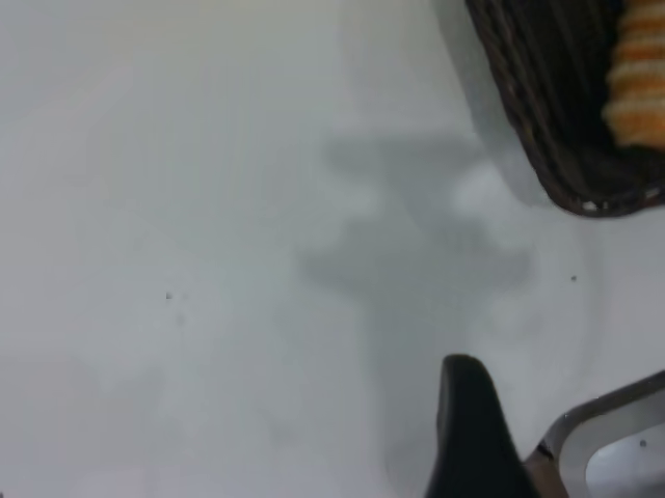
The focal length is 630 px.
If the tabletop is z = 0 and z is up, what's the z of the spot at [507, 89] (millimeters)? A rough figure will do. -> 82 mm
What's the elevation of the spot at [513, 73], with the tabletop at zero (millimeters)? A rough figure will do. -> 87 mm
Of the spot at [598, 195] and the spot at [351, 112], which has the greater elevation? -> the spot at [598, 195]
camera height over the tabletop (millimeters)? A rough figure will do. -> 462 mm
